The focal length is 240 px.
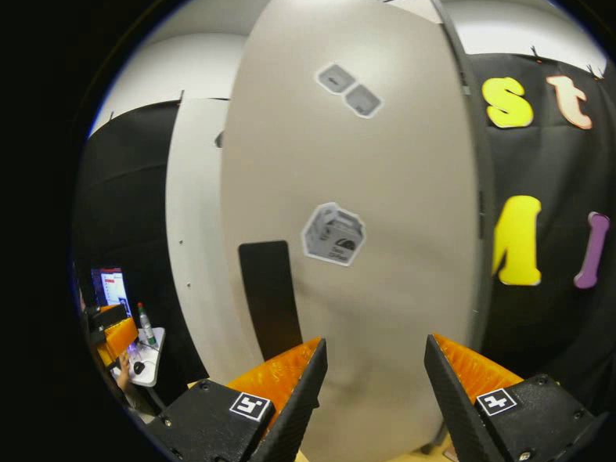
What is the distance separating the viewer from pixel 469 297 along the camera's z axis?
0.212 meters

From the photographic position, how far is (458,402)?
0.055 metres

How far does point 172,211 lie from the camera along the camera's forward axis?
39.6cm

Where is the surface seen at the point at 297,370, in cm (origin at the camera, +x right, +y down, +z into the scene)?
(-1.0, 8.1, 10.3)

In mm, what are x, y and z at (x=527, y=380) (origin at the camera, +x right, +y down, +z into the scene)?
(85, 69, 41)

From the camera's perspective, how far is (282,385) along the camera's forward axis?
0.286 ft

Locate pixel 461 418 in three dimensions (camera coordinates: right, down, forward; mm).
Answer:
(53, 83, 46)

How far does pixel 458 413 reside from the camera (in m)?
0.051

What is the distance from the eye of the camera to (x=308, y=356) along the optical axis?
12.2 centimetres

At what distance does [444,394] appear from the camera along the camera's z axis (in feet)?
0.241

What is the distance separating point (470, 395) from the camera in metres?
0.054

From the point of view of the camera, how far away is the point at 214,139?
45.3 cm
